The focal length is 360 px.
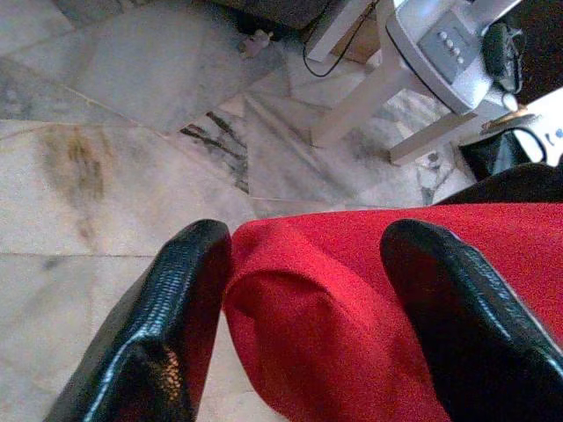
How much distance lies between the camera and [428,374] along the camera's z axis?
0.074 meters

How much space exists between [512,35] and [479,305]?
30.12 inches

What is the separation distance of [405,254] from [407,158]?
0.998 metres

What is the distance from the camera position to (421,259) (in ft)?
0.261

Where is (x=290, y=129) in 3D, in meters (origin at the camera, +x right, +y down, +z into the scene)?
(0.017, -0.199, 0.887)

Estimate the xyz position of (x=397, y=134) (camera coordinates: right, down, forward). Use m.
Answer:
(0.342, -0.228, 1.081)

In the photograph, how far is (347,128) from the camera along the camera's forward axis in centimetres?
82.5

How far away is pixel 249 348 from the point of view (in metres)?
0.096

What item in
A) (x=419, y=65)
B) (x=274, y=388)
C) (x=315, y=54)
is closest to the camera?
(x=274, y=388)

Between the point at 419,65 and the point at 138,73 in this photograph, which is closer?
the point at 419,65

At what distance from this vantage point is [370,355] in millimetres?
79

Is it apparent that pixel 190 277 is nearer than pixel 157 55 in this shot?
Yes

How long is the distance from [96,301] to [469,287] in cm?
67.1

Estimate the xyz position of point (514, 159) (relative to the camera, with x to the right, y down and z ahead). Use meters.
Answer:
(0.748, -0.164, 1.153)

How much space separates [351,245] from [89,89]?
78.1 centimetres

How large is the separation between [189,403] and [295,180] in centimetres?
80.3

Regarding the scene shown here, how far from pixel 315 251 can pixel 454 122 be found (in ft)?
2.835

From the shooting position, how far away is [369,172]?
97.5 cm

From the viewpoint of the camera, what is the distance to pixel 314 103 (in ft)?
3.082

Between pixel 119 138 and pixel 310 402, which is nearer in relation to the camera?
pixel 310 402

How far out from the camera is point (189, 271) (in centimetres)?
6.7

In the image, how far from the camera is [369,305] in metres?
0.087

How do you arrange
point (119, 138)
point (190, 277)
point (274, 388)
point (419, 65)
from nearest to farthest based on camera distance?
point (190, 277) < point (274, 388) < point (419, 65) < point (119, 138)
